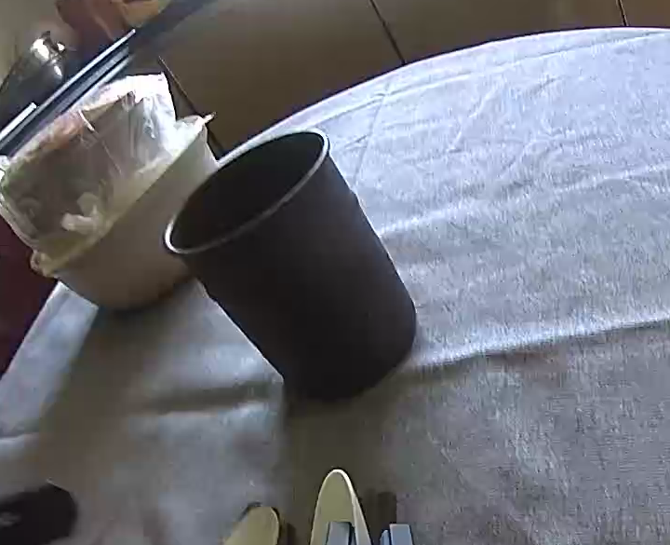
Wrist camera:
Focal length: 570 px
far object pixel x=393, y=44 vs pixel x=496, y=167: pixel x=393, y=44
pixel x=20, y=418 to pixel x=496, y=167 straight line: 16.8 inches
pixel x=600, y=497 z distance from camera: 6.6 inches
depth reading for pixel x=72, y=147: 14.4 inches
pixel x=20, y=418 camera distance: 17.0 inches
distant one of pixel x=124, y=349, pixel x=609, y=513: pixel x=124, y=349
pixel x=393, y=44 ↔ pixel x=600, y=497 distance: 38.8 inches
